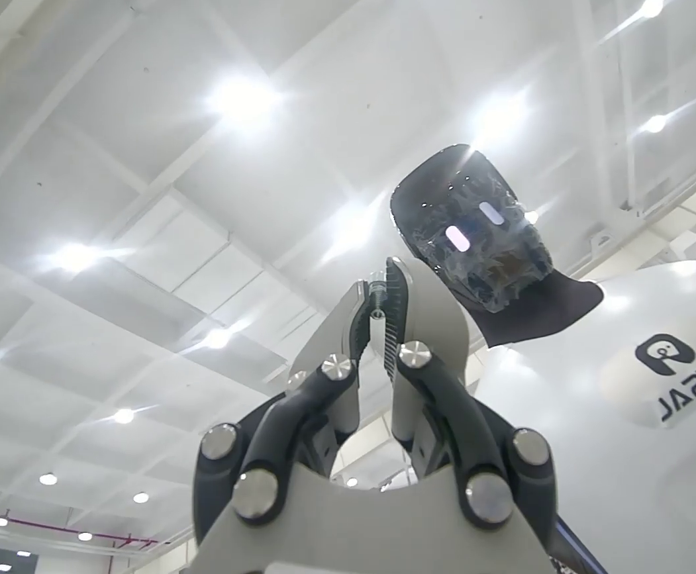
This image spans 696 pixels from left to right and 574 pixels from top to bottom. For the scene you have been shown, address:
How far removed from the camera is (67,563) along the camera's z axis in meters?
5.691

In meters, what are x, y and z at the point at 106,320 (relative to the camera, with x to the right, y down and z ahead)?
(-3.403, 0.483, 4.552)

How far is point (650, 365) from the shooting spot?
0.678ft

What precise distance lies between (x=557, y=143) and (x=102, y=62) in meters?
5.591

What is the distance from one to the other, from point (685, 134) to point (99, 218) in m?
8.079

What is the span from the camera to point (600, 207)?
15.345 ft

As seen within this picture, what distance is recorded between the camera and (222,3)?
309.8cm

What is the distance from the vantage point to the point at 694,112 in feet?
11.830

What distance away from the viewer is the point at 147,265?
4.560m

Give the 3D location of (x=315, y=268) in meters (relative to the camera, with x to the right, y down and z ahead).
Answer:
(-0.422, -0.280, 4.831)

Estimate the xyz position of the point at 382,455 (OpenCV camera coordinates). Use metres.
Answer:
(0.668, 2.975, 5.568)

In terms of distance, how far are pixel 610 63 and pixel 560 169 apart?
53.29 inches

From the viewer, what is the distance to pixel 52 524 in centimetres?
590.3

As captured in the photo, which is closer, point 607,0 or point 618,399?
point 618,399

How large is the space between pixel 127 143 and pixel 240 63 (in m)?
1.719

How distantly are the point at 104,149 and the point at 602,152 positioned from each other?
6481mm

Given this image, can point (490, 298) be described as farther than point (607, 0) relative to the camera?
No

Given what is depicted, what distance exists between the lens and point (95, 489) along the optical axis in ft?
19.644

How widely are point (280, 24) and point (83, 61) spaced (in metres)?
2.203

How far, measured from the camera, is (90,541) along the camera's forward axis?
619.6 centimetres

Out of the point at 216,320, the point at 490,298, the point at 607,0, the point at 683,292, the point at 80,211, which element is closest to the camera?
the point at 683,292

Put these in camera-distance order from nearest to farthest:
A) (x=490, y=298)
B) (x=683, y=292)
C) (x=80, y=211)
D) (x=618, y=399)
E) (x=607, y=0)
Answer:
1. (x=618, y=399)
2. (x=683, y=292)
3. (x=490, y=298)
4. (x=607, y=0)
5. (x=80, y=211)

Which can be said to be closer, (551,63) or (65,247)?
(551,63)
